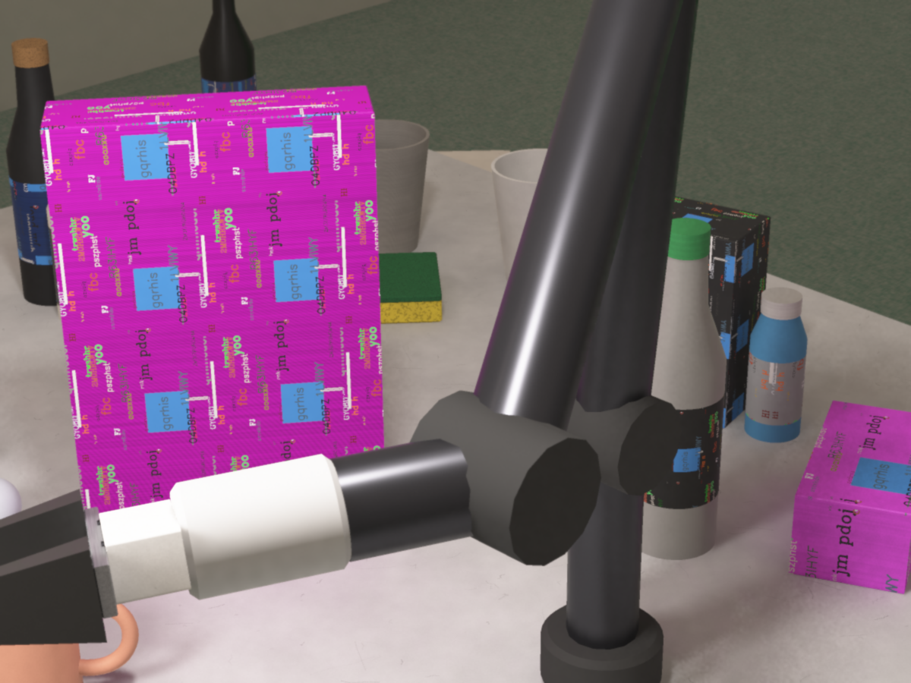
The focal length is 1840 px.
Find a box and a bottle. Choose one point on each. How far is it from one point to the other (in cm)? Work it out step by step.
Box: pixel (215, 282), depth ≈ 117.0 cm
Bottle: pixel (694, 396), depth ≈ 119.0 cm
Offset across the image ≈ 31.6 cm
Depth offset = 119.0 − 117.0 = 2.0 cm
Total distance = √(offset across the image² + depth offset²) = √(31.6² + 2.0²) = 31.7 cm
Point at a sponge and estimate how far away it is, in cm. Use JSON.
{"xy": [409, 287], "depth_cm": 159.0}
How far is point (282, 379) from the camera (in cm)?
120.5
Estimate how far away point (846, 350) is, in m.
1.532
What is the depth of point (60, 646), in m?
1.073
